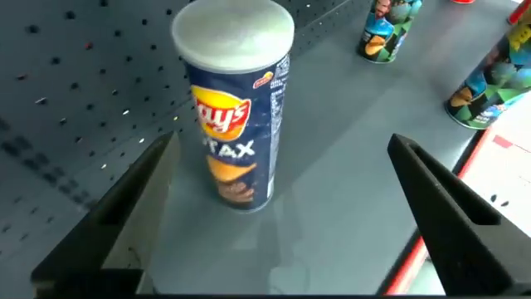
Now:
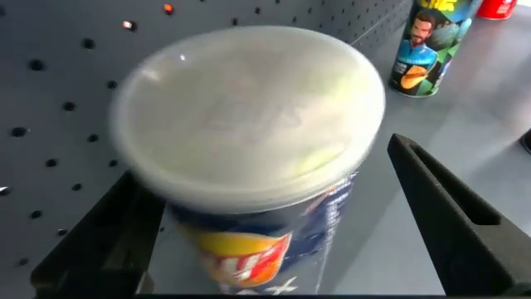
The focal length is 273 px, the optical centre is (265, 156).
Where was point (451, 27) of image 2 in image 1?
[405, 6]
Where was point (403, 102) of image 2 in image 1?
[366, 66]
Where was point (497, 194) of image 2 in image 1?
[414, 139]
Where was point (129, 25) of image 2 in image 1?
out of view
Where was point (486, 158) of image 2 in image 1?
[415, 114]
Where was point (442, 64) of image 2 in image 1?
[397, 36]
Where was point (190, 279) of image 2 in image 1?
[185, 176]
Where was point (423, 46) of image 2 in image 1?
[383, 20]
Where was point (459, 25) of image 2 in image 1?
[410, 4]
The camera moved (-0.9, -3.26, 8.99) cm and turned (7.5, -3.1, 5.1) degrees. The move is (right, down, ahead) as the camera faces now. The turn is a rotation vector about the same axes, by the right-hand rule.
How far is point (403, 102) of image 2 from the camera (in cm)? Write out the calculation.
In image 1: (366, 66)
Lens distortion: small
With the camera's turn undone = (366, 66) rotated by (-7.5, 3.1, -5.1) degrees = (372, 94)
Disparity in x = 372 - 403 = -31 px
Pixels from centre = 372 - 265 = 107 px
Depth = (focal length · move right - pixels from centre · move ahead) / disparity = (273 · (-0.9) - 107 · 8.99) / (-31) = (-245.7 - 961.93) / (-31) = -1207.63 / (-31) = 39.0 cm
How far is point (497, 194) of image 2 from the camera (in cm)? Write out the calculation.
In image 1: (414, 139)
Lens distortion: small
With the camera's turn undone = (414, 139) rotated by (-7.5, 3.1, -5.1) degrees = (433, 161)
Disparity in x = 433 - 497 = -64 px
Pixels from centre = 433 - 265 = 168 px
Depth = (focal length · move right - pixels from centre · move ahead) / disparity = (273 · (-0.9) - 168 · 8.99) / (-64) = (-245.7 - 1510.32) / (-64) = -1756.02 / (-64) = 27.4 cm
